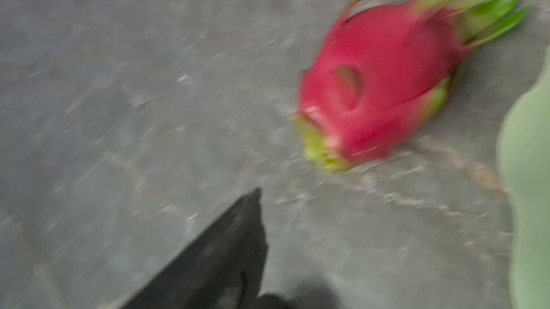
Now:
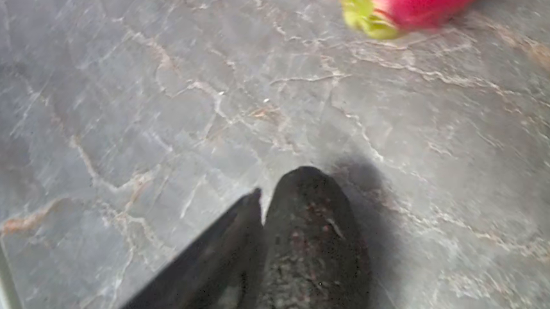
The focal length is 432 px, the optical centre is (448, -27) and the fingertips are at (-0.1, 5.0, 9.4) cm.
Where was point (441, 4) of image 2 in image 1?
[387, 138]
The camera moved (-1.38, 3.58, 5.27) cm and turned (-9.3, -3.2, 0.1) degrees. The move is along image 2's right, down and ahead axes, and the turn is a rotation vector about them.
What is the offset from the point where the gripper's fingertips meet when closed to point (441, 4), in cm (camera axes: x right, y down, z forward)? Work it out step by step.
Same point in image 1: (387, 138)
Lens distortion: small, but non-square pixels can throw off triangulation
Estimated depth ≈ 22.4 cm
Right of the camera = (x − centre x) × depth ÷ focal length = (441 − 448) × 22.4 ÷ 432 = -0.4 cm
Down from the camera = (y − centre y) × depth ÷ focal length = (4 − (-27)) × 22.4 ÷ 432 = 1.6 cm
From the fingertips = (right, down, depth) − fingertips = (-0.4, 1.6, 22.4) − (-0.1, 5.0, 9.4) = (-0.3, -3.4, 13.0) cm
Between the fingers? no
